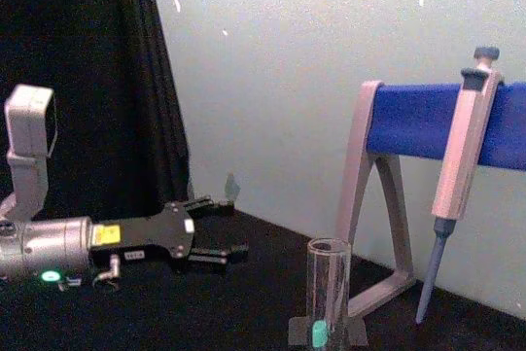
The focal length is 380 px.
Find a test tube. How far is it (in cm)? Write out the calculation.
Pixel: (327, 253)
Edge pixels: (308, 322), (346, 322)
Span in pixels = 346 − 308 = 38 px
Actual span ≈ 1.4 cm
Distance = focal length × actual span / span in pixels = 380 × 1.4 / 38 = 14.0 cm
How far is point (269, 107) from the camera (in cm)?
71.5
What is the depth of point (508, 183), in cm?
42.9
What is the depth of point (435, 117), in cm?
35.0
